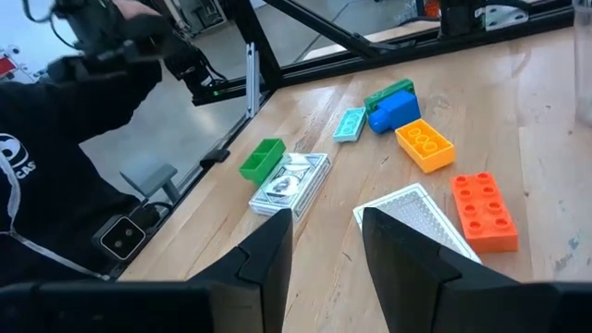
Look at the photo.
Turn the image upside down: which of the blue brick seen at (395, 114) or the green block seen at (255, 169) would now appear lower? The blue brick.
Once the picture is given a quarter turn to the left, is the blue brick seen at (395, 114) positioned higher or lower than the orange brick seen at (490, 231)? Lower.
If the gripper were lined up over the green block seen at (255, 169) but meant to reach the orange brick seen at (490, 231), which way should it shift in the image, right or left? Right.
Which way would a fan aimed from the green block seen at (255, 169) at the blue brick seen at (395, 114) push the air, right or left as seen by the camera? Right.
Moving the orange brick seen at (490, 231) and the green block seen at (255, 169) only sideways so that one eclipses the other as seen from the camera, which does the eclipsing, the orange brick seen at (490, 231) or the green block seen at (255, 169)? The orange brick.
